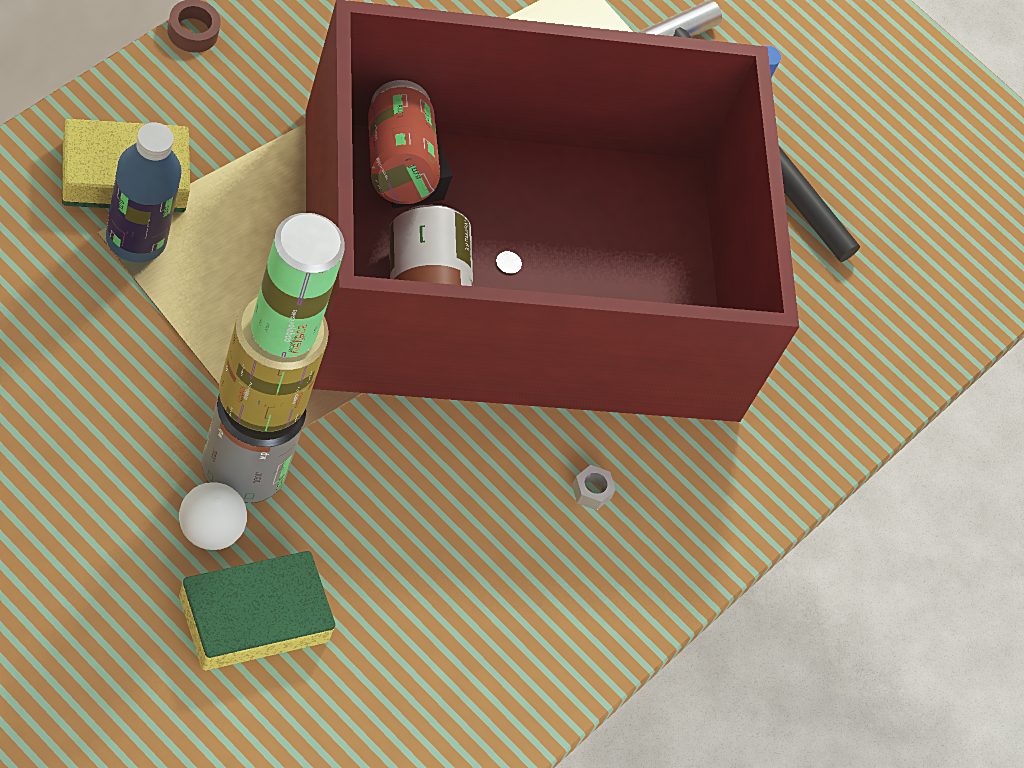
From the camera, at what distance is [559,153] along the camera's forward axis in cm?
247.9

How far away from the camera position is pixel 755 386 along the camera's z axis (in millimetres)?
2321

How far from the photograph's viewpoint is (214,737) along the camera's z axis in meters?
2.111

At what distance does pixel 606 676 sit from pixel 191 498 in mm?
384

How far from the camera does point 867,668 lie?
3091 millimetres

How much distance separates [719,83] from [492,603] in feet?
1.776

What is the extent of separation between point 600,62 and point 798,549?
3.149ft

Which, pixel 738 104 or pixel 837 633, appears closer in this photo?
pixel 738 104

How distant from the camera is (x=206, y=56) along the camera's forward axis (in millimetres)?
2448

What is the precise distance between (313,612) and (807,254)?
0.644 metres

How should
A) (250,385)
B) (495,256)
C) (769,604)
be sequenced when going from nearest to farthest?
1. (250,385)
2. (495,256)
3. (769,604)

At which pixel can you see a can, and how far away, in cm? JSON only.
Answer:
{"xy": [266, 378], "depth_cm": 205.6}

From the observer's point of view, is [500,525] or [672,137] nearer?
[500,525]

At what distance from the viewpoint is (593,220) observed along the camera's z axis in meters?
2.449

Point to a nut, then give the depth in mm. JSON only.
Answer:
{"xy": [598, 479], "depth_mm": 2306}

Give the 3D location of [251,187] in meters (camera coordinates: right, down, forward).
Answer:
(-0.239, -0.180, 2.383)

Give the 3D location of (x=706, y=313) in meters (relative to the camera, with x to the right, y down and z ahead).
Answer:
(0.166, -0.060, 2.219)

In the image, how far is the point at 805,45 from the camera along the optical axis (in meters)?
2.624

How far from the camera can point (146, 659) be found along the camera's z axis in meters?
2.132
